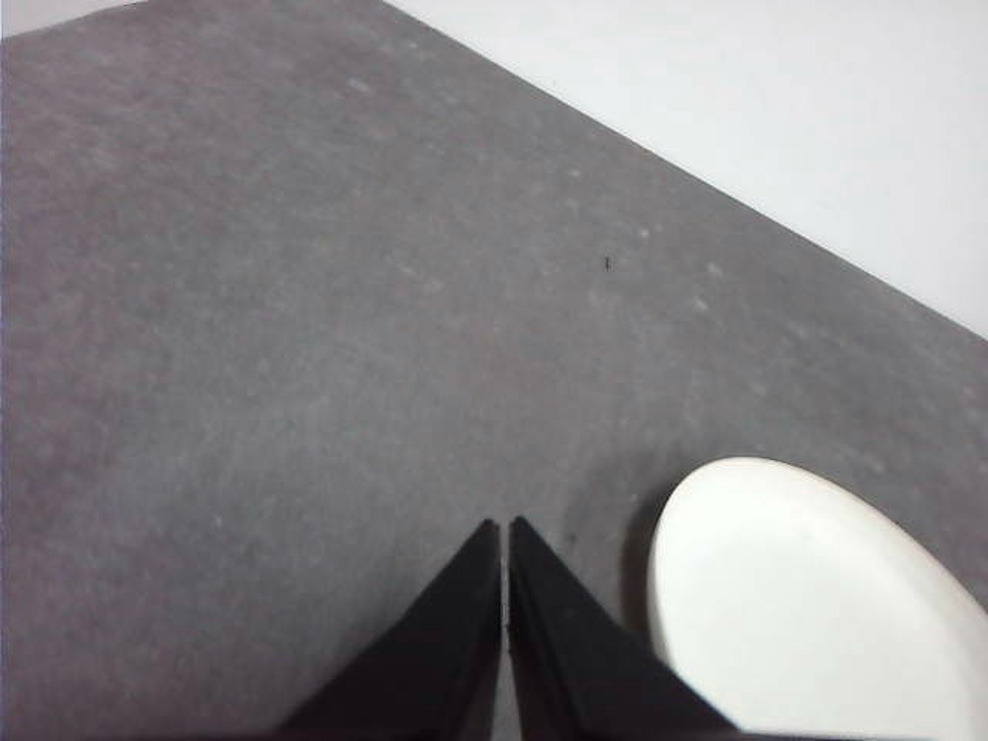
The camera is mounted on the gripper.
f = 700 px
- Please report the distance between the fingertips and the white plate near x=803, y=602.
[A] 24.9 centimeters
[B] 54.7 centimeters
- [A] 24.9 centimeters
